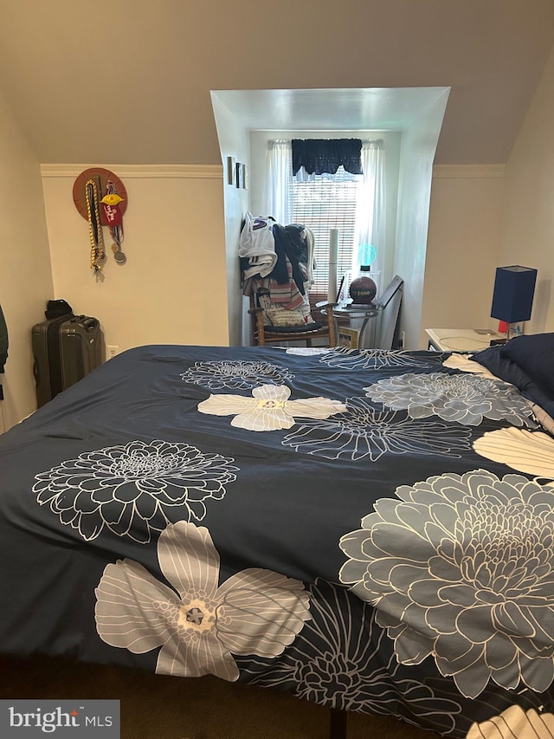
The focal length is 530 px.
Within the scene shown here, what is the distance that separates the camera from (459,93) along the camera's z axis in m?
2.98

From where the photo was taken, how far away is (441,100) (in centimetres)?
318

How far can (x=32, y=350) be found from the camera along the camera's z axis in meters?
3.48

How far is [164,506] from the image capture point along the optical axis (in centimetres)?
122

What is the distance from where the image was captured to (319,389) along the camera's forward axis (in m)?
1.97

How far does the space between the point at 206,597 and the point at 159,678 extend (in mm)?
566

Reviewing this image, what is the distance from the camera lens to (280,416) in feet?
5.67

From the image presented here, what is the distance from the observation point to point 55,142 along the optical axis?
133 inches

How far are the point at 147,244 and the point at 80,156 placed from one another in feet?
2.25

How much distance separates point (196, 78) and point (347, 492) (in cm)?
267

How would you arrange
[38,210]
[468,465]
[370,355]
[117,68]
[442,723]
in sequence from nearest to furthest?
[442,723] < [468,465] < [370,355] < [117,68] < [38,210]

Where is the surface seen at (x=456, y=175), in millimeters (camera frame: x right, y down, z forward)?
(1152, -1243, 3404)

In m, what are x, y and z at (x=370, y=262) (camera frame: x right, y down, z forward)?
(0.88, -1.00, 5.00)

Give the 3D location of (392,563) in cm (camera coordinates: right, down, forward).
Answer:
(25, 41, 113)

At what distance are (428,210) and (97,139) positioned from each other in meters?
2.19

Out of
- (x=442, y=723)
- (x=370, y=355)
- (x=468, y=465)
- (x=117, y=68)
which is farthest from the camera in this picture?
(x=117, y=68)

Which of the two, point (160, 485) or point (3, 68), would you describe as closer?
point (160, 485)

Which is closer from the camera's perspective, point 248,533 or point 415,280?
point 248,533

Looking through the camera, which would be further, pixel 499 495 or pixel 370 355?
pixel 370 355

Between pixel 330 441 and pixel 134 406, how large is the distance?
700 millimetres

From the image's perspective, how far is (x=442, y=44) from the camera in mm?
2723

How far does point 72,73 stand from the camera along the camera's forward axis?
298 centimetres

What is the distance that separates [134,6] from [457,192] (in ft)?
7.02
